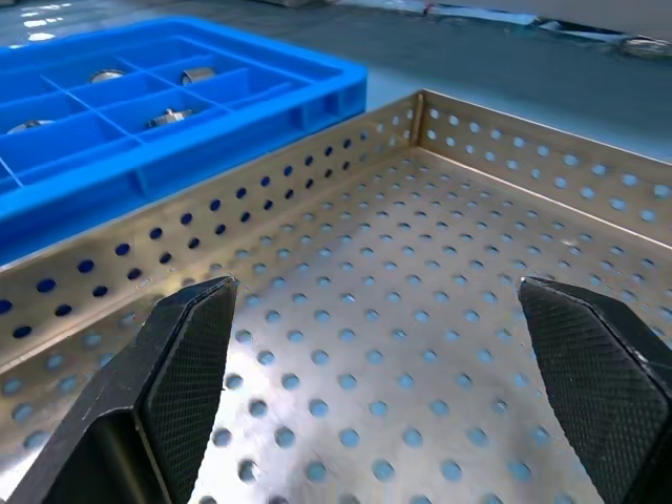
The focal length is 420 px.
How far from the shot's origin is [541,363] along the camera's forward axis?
9.2cm

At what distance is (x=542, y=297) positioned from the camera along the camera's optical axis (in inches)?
3.59

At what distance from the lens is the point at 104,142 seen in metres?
0.25

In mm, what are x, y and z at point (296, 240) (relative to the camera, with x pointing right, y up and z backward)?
(-17, 7, -217)

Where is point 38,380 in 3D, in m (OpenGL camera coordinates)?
(-0.109, -0.048, -0.154)

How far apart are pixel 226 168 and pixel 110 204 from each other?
0.06 meters

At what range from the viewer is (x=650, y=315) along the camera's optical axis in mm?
178

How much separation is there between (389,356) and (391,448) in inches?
1.44

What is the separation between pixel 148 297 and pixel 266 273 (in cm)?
5.4

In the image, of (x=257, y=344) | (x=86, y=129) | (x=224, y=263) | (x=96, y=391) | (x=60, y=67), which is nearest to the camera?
(x=96, y=391)

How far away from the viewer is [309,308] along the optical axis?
0.18 metres

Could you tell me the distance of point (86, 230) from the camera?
0.16 meters

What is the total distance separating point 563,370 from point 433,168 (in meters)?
0.20

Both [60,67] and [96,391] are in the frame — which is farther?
[60,67]

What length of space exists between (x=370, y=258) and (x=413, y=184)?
0.07m

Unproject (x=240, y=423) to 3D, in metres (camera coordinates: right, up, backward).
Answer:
(-0.031, -0.059, -0.144)

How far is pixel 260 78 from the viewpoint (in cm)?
30.0

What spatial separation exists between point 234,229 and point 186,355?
0.15 metres

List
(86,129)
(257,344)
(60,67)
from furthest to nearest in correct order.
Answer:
(60,67) > (86,129) > (257,344)

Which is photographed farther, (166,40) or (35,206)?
(166,40)

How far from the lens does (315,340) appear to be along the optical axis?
17.0 centimetres

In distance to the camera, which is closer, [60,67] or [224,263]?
[224,263]

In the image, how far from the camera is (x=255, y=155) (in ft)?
0.70
